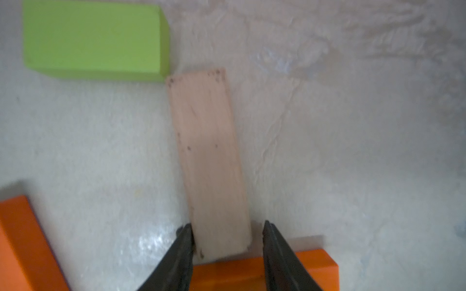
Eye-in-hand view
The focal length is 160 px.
Only counting the approach direction, the green block at pixel [102, 40] is forward of the fingertip plane by 1in.
The lateral and vertical move bringing the gripper in line with the green block at pixel [102, 40] is 2in left and 4in up.
